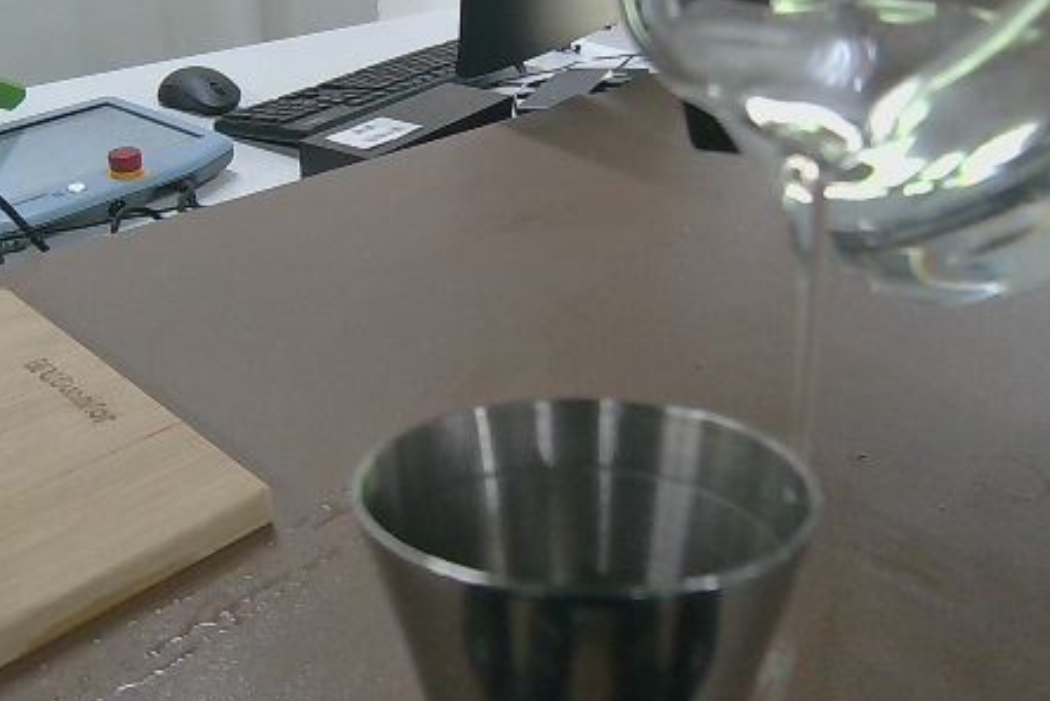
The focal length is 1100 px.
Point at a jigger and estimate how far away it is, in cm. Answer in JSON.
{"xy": [586, 555], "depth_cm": 13.2}
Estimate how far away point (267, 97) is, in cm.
129.7
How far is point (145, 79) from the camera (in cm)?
134.8
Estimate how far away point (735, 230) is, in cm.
70.6
